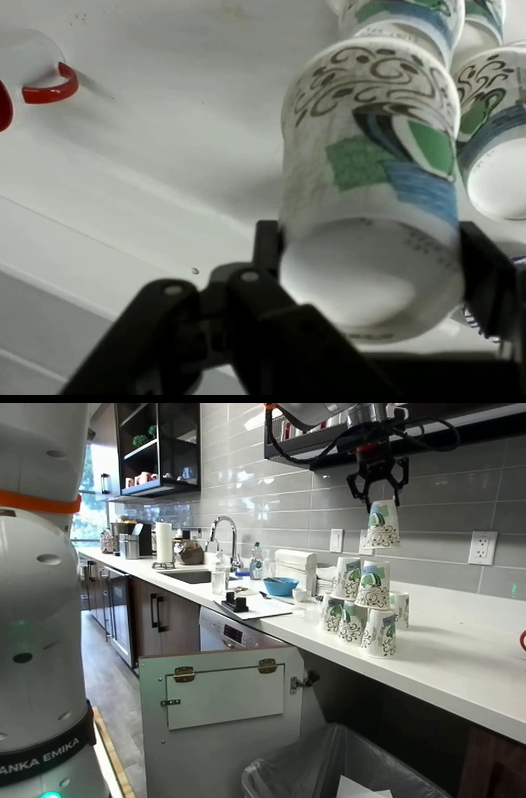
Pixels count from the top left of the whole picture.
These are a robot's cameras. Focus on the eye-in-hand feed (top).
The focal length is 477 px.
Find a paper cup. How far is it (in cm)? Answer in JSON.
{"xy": [370, 185], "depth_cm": 14.7}
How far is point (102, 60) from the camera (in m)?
0.554
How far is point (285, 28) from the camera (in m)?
0.482
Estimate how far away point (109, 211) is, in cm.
69.6
